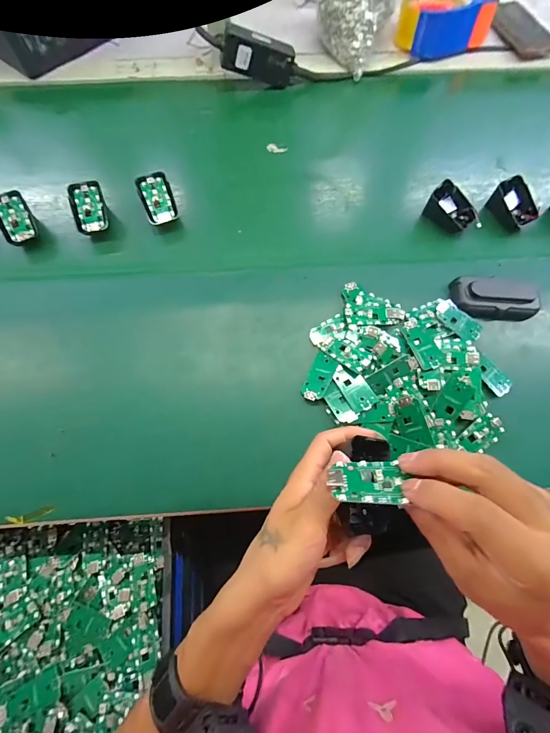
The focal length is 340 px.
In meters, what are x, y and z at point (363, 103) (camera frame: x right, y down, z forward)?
(0.172, -0.511, 0.662)

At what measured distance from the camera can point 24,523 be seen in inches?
14.15

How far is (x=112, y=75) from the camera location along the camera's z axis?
23.94 inches

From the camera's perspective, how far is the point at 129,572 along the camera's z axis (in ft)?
1.44

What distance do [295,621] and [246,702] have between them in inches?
4.29

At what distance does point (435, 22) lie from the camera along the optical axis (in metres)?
0.59

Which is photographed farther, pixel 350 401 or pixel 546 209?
pixel 546 209

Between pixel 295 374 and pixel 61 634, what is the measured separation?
16.82 inches

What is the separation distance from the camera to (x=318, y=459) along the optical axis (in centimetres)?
26.6

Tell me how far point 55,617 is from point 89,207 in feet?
1.74

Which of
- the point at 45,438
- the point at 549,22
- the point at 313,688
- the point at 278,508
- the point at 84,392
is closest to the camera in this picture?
the point at 278,508

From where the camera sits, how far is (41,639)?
0.41 meters

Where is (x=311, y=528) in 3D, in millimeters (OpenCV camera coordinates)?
(24, 108, 228)

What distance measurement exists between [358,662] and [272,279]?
47.5cm

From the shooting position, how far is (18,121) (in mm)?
713

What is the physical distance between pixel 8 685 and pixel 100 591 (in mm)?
126

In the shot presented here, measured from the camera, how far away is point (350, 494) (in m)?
0.21

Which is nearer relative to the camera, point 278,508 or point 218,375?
point 278,508

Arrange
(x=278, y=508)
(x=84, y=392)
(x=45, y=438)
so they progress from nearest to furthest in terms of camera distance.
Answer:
(x=278, y=508) < (x=45, y=438) < (x=84, y=392)

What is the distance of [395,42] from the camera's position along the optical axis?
0.62 metres

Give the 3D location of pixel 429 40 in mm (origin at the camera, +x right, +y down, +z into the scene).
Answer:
(276, -583, 610)

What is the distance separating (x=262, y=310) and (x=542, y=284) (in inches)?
14.88

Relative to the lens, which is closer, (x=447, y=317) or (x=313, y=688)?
(x=313, y=688)
